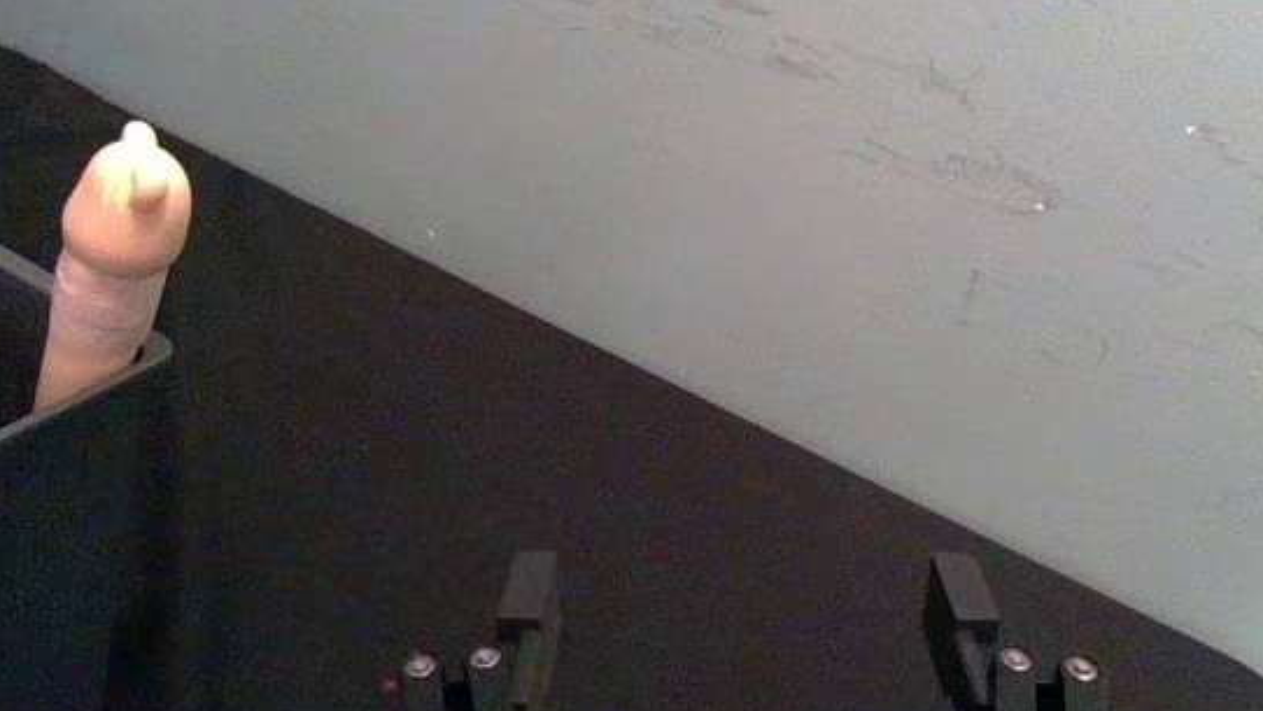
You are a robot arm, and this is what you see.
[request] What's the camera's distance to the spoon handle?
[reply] 0.141 m
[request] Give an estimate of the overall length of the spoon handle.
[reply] 0.045 m
